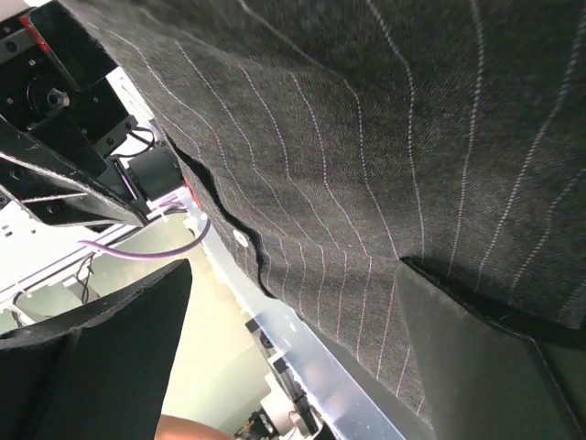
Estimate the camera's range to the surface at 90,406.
Roughly 7.6 centimeters.
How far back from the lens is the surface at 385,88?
Around 8.4 centimeters.
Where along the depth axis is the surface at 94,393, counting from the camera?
7.8 centimeters.
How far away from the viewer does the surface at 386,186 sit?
The depth is 10.7 centimeters.
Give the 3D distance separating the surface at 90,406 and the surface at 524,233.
They're about 10.5 centimeters apart.
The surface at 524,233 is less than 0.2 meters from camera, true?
yes
